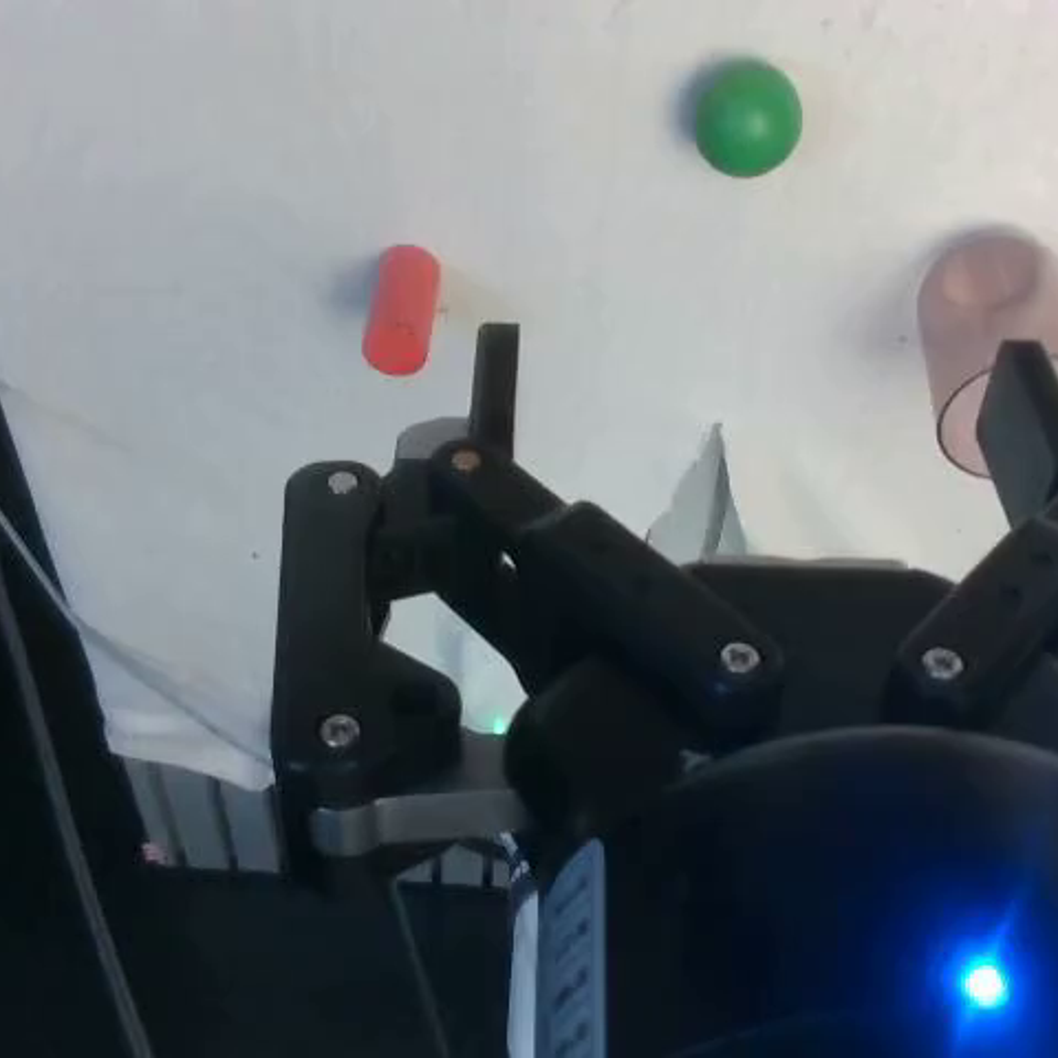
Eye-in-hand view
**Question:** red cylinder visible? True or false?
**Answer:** True

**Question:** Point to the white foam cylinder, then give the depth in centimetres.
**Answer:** I don't see any white foam cylinder in this image.

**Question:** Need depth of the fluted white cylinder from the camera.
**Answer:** No fluted white cylinder in view, so I can't say.

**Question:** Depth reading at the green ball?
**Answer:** Approx. 51.8 cm

